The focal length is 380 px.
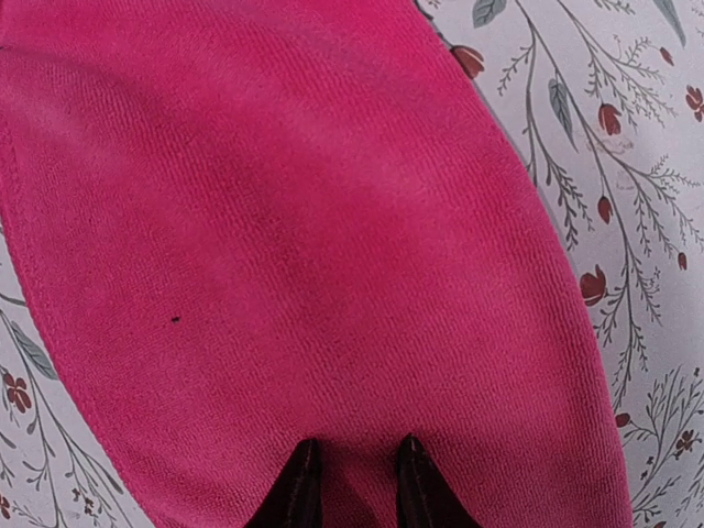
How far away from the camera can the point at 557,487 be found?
3.75 inches

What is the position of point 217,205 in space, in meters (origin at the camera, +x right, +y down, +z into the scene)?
(-0.034, -0.014, 0.089)

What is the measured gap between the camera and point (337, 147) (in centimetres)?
9.0

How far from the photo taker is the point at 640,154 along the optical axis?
9.9 centimetres

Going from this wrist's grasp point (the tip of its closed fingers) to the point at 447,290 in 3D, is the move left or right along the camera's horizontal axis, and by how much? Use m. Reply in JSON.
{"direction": "right", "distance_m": 0.022}

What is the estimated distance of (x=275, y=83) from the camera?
0.09 m

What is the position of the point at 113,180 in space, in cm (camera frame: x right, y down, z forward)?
(-6.6, -2.2, 8.7)

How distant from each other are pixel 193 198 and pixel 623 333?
0.444 feet

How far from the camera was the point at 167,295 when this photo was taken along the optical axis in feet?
0.29

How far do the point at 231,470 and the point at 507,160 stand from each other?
0.375 feet

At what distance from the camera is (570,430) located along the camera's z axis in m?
0.09

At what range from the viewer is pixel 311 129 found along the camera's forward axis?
0.294ft

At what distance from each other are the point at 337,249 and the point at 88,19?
113 mm

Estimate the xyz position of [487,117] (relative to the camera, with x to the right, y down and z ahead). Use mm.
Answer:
(36, -39, 92)

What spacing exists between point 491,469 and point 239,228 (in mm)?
98

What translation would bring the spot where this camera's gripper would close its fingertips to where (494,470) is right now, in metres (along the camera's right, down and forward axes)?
(0.040, 0.010, 0.001)

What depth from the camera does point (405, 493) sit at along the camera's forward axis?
0.08 m

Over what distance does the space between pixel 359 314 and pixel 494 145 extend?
0.186 feet

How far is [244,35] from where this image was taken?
0.09 m

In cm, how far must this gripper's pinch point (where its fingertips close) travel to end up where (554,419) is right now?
5.9

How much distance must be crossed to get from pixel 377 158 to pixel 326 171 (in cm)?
1.3

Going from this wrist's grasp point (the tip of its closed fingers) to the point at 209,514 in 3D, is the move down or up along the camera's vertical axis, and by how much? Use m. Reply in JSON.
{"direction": "down", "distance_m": 0.024}
